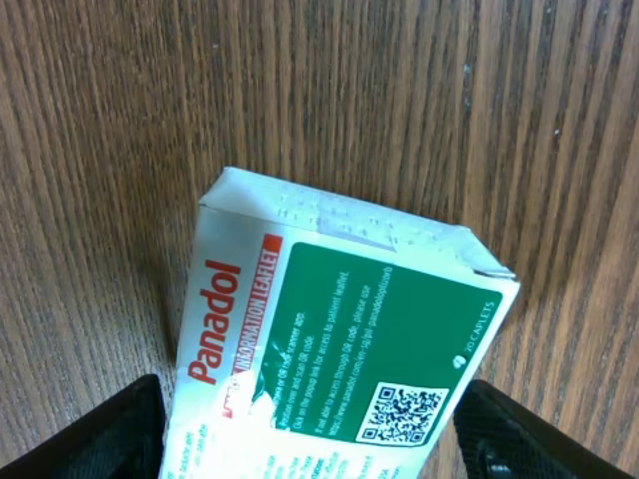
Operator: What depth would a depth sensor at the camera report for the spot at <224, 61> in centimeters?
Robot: Roughly 8.0 cm from the viewpoint.
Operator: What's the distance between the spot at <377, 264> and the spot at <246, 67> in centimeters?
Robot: Just about 4.4 cm.
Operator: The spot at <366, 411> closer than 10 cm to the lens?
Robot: Yes.
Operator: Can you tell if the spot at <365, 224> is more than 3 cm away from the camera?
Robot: Yes.
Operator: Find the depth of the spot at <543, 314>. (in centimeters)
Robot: Depth: 10.1 cm.
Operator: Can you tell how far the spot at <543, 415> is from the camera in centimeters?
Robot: Approximately 11.2 cm.
